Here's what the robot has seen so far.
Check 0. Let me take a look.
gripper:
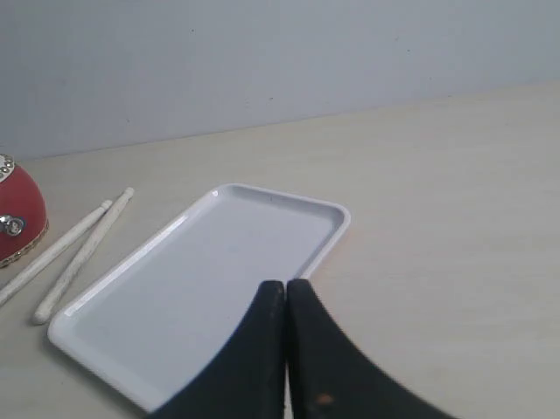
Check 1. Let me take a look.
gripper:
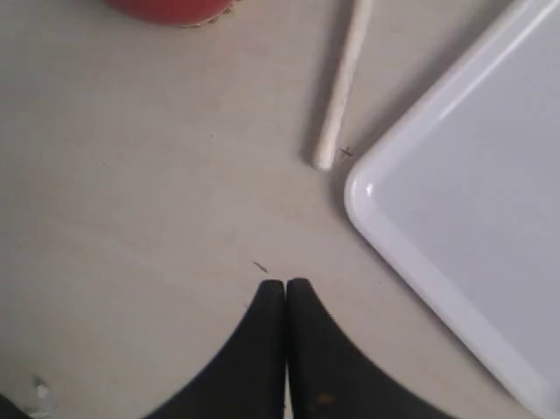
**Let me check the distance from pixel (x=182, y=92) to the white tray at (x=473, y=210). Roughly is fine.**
Approximately 23 centimetres.

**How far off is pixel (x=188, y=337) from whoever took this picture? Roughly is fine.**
Approximately 35 centimetres.

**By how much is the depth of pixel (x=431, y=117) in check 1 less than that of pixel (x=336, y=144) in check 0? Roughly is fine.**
31 centimetres.

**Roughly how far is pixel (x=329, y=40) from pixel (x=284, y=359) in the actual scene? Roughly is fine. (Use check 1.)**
Approximately 25 centimetres.

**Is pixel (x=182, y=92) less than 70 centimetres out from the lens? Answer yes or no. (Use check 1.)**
Yes.

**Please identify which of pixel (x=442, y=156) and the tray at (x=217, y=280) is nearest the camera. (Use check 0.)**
The tray at (x=217, y=280).

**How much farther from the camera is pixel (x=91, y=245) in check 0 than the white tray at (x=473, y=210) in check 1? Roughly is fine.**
23 centimetres.

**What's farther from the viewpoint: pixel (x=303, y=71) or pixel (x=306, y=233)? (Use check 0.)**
Pixel (x=303, y=71).

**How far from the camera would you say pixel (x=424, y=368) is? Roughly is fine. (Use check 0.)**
Approximately 29 centimetres.

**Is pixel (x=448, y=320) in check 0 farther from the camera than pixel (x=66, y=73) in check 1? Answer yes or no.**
No.

